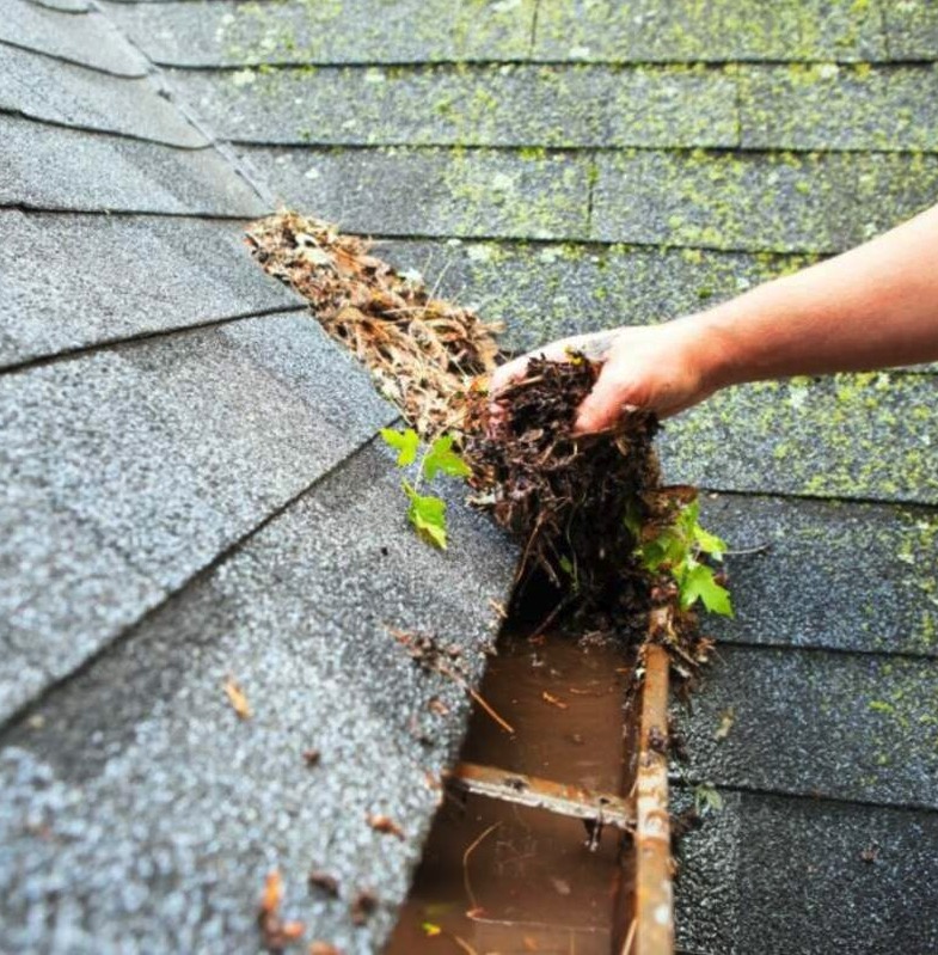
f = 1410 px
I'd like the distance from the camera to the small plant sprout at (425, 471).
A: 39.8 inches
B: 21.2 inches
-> A: 39.8 inches
